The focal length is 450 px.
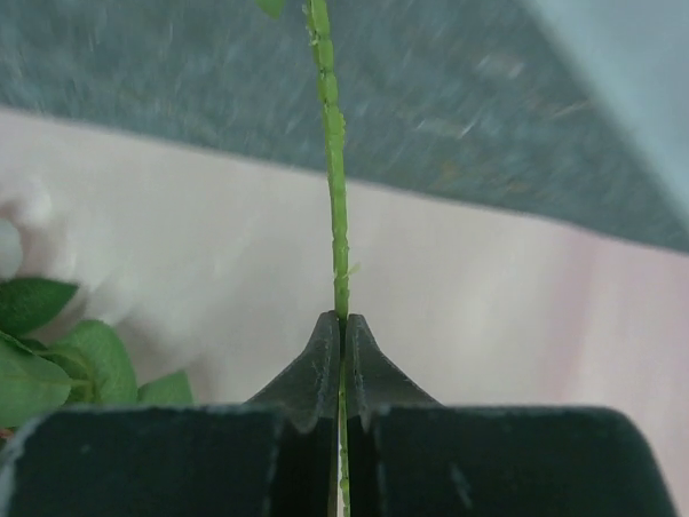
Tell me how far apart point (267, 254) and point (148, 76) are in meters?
0.106

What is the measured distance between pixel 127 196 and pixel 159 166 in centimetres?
2.1

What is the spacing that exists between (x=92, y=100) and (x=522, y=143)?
0.843 ft

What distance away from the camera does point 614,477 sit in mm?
30

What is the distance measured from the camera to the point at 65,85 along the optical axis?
0.210m

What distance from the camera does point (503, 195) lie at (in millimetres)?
295

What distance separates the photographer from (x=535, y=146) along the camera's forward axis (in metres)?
0.306

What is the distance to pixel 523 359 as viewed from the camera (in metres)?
0.292

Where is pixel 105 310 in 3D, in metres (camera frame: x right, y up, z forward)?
(-0.113, -0.025, 0.211)

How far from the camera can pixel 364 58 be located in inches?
10.39

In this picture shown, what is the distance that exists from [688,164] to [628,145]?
5.4 centimetres

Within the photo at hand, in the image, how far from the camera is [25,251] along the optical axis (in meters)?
0.201

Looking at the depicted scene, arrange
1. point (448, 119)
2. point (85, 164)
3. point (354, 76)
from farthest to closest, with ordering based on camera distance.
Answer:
point (448, 119) → point (354, 76) → point (85, 164)

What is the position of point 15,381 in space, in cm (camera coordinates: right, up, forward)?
(-12.6, -4.7, 17.0)

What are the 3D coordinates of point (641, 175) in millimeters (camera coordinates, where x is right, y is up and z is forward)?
(231, 65, 342)

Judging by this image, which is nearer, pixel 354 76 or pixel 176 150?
pixel 176 150

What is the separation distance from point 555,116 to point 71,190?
304 mm

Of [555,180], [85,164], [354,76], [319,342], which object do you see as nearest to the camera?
[319,342]

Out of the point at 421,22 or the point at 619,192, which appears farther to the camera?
the point at 619,192

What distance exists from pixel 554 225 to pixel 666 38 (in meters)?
0.142

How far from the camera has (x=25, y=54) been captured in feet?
0.672

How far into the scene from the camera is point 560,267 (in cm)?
30.7
